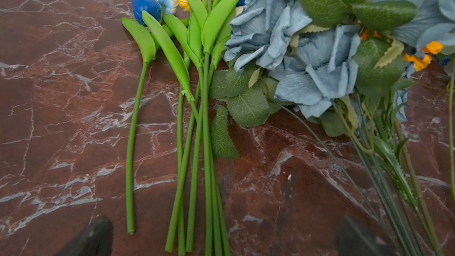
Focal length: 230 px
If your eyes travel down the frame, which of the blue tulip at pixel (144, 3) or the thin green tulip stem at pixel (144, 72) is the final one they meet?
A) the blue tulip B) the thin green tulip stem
B) the thin green tulip stem
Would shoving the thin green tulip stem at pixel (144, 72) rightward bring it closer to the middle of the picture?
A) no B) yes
B) yes
